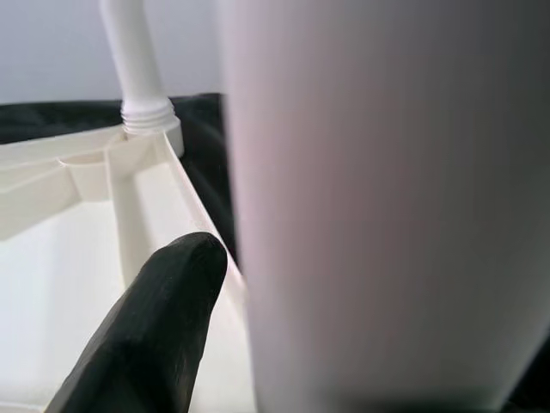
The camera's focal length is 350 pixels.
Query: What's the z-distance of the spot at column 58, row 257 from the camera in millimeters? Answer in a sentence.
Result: Relative to the camera, the spot at column 58, row 257 sits at a depth of 201 mm.
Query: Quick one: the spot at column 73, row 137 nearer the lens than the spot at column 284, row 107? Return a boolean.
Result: False
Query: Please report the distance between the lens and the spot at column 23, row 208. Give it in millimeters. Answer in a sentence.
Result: The estimated depth of the spot at column 23, row 208 from the camera is 233 mm.
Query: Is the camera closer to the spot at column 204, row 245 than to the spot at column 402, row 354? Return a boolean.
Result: False
